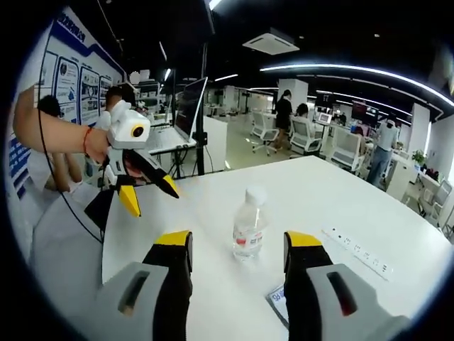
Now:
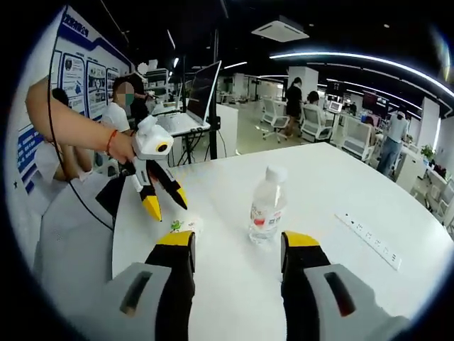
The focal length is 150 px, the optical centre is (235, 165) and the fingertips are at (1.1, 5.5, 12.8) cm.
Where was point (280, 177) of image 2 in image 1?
[259, 200]
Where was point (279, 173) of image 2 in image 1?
[258, 197]
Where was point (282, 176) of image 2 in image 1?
[261, 199]
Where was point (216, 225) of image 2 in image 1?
[202, 241]
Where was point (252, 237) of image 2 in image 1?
[236, 255]
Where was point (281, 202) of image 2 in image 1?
[262, 223]
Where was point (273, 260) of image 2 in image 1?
[257, 278]
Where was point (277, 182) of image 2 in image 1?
[256, 205]
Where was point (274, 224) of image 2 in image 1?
[256, 244]
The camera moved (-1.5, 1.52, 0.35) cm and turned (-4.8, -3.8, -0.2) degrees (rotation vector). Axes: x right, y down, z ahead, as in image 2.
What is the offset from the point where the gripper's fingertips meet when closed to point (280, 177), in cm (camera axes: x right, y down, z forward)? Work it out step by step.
In image 1: (259, 200)
Lens distortion: too large to triangulate
Depth by eye ≈ 20.9 cm
Right of the camera ≈ 6.5 cm
Down from the camera ≈ 1.7 cm
Offset = (right, down, depth) − fingertips = (6.5, 1.7, 20.9) − (1.1, 5.5, 12.8) = (5.4, -3.8, 8.1) cm
If I closed now, would that point be between the fingertips? no
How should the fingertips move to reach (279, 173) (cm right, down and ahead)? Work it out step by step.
In image 1: (258, 197)
Lens distortion: too large to triangulate
Depth by eye ≈ 20.9 cm
Right of the camera ≈ 6.4 cm
Down from the camera ≈ 1.2 cm
Offset = (right, down, depth) − fingertips = (6.4, 1.2, 20.9) − (1.1, 5.5, 12.8) = (5.3, -4.3, 8.1) cm
If I closed now, would that point be between the fingertips? no
